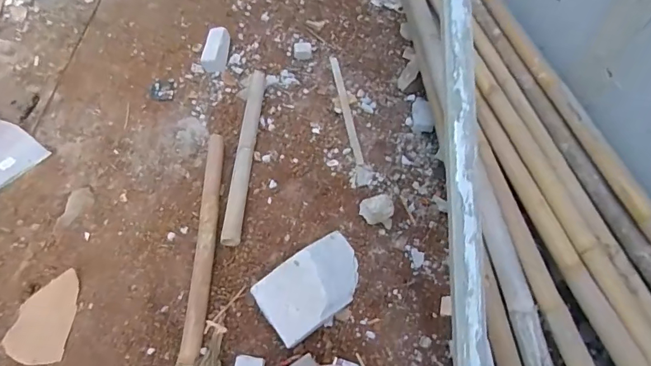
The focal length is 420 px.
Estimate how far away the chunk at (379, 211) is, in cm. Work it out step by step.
Edges: (359, 211), (394, 211)
Actual size ≈ 11.9 cm
Size in the image = 394 - 359 = 35 px
Distance from the camera = focal length × actual size / size in the image = 420 × 11.9 / 35 = 142.8 cm
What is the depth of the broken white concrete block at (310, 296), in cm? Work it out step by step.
Edges: (265, 318), (354, 251)
Actual size ≈ 33.5 cm
Size in the image = √((354 - 265)² + (318 - 251)²) = 111 px
Distance from the camera = focal length × actual size / size in the image = 420 × 33.5 / 111 = 126.8 cm
